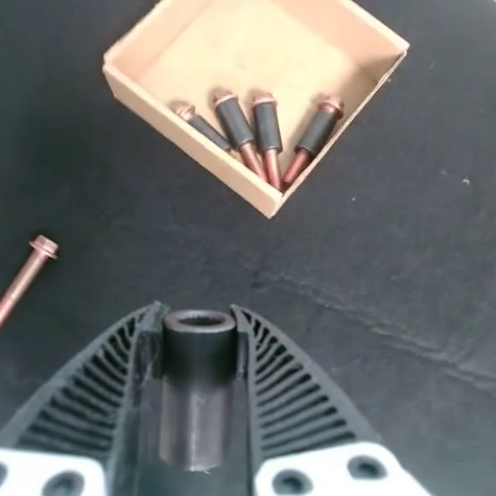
Prompt: Tell me how wide the black sleeve located at (198, 403) is. I need it in centimeters. Round it. Don't use digits.
Response: Two centimetres.

Prompt: What's the physical length of the black sleeve located at (198, 403), in centimeters? Round it. Don't use digits.
Response: Four centimetres.

Prompt: What's the camera depth reading for the black sleeve located at (198, 403), in centimeters? Round it. Don't use digits.
Response: Thirteen centimetres.

